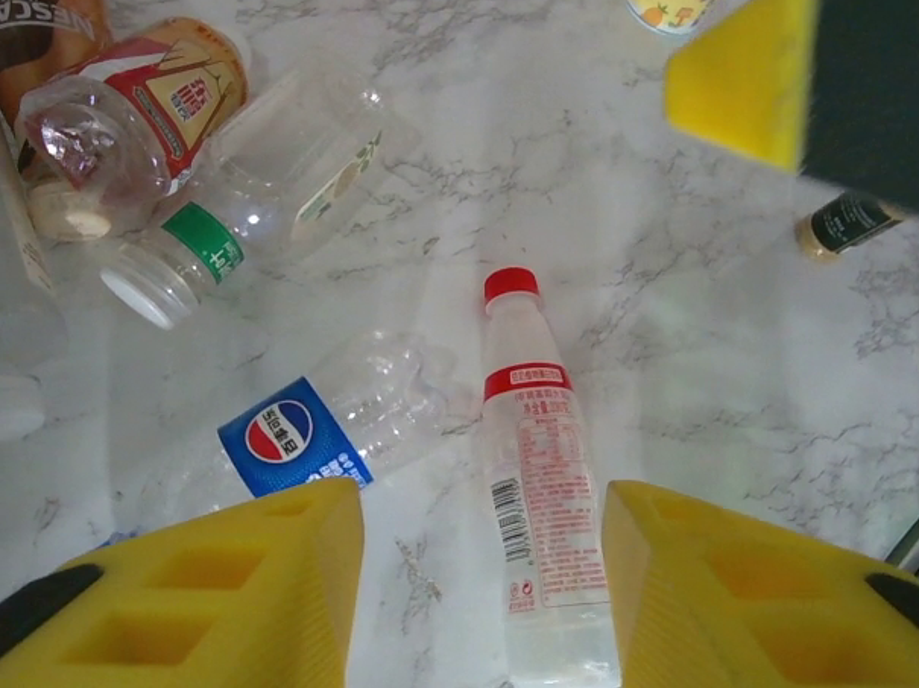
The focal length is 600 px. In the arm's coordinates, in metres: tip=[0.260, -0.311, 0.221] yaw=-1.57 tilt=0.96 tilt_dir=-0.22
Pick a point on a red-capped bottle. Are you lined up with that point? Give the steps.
Red-capped bottle: at (544, 480)
Spot straight below the gripper: (350, 555)
Error right in the picture ≈ 0.076 m
Error up in the picture ≈ 0.032 m
Picture right, in the arm's axes = (cos(yaw), sin(yaw)) = (cos(-1.57), sin(-1.57)) = (0.001, -1.000)
Picture up, in the arm's axes = (-sin(yaw), cos(yaw)) = (1.000, 0.001)
Move = error right × picture right + error up × picture up = 0.076 × (0.001, -1.000) + 0.032 × (1.000, 0.001) = (0.032, -0.076) m
Target = tip + move = (0.260, -0.311) + (0.032, -0.076) = (0.292, -0.387) m
Distance to move = √(0.032² + (-0.076)²) = 0.082 m
Lined up (within 0.02 m)? 0.082 ≥ 0.02, so no
